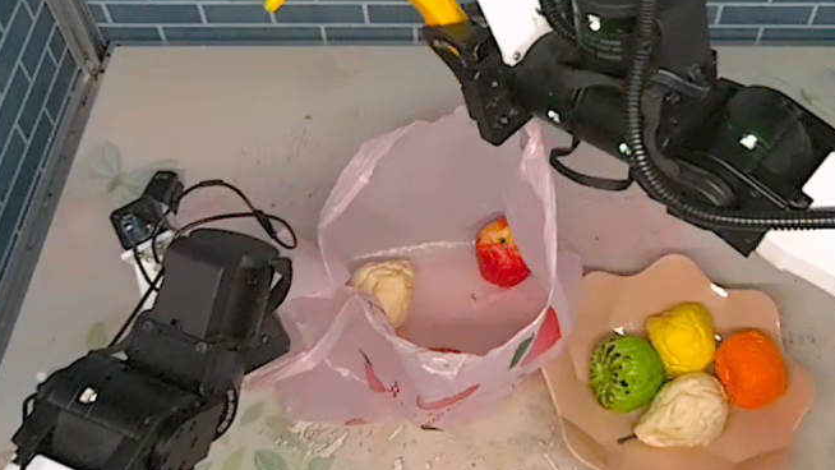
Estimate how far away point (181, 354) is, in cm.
55.1
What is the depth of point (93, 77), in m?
1.247
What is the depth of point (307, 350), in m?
0.728
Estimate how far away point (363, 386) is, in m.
0.852
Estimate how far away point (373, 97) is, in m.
1.194
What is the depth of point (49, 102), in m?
1.179
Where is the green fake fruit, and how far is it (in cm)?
(627, 374), 86.9 cm
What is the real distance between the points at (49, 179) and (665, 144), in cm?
91.7
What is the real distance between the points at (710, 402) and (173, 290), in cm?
51.4
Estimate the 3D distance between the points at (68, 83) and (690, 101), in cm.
99.3
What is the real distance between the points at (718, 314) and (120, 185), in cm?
68.9
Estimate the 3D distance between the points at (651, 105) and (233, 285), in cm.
27.3
